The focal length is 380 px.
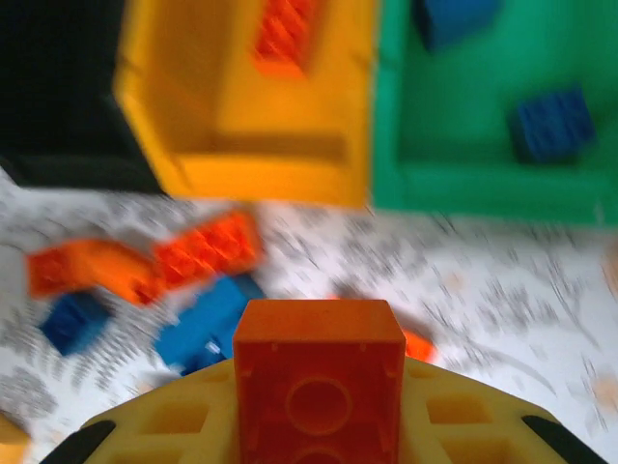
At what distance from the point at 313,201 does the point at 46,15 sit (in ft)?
0.76

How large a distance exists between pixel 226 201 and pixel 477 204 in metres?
0.15

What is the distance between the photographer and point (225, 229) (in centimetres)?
22.9

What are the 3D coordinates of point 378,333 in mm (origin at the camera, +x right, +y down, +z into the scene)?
(12, 18, 66)

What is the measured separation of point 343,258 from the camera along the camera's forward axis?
23.1 cm

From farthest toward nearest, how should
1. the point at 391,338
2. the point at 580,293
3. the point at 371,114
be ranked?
the point at 580,293, the point at 371,114, the point at 391,338

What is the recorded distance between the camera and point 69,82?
27.7 centimetres

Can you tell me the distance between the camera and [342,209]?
234 millimetres

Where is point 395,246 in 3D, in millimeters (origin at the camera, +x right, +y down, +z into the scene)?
(50, 8, 225)

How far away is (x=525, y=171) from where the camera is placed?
0.17 meters

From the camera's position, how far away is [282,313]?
75 mm

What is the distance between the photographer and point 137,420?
6.3cm

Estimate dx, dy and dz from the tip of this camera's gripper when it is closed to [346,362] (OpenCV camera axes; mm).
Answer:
(5, -13, -28)

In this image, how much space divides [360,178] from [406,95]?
0.251 ft

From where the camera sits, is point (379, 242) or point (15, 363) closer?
point (379, 242)

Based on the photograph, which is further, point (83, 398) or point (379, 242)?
point (83, 398)

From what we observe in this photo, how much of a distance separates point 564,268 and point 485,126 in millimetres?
90

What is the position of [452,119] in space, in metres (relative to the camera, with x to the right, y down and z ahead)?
(0.082, -0.066, 0.220)

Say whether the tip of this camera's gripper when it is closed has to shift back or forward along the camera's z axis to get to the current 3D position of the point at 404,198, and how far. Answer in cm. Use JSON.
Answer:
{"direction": "forward", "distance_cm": 9.5}

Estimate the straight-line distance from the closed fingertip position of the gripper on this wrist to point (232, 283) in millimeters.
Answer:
129

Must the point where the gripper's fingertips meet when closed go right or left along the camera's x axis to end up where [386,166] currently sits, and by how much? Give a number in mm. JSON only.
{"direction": "right", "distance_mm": 34}

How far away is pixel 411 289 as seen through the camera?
0.22 metres

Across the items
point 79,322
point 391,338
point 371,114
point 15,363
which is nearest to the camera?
point 391,338

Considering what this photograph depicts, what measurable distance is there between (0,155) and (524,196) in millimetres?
304

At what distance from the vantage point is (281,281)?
23.9 centimetres

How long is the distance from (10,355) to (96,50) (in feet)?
0.79

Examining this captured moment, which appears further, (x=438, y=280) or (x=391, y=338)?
(x=438, y=280)
